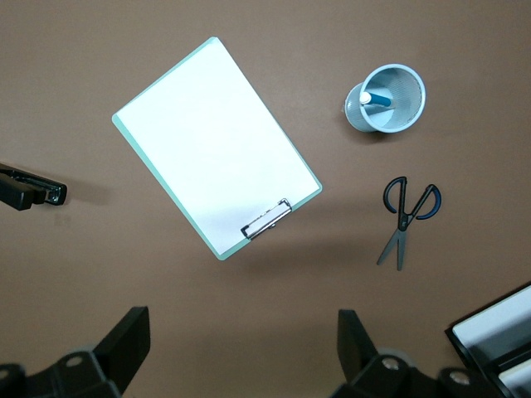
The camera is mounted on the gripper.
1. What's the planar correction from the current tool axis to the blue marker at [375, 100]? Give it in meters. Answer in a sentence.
The alignment correction needed for the blue marker at [375, 100] in the end effector's frame is 0.166 meters right and 0.166 meters up.
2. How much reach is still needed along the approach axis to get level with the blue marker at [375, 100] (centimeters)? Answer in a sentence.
Counting only the direction the gripper points, the blue marker at [375, 100] is ahead of the jaw tips by 30.6 centimeters.
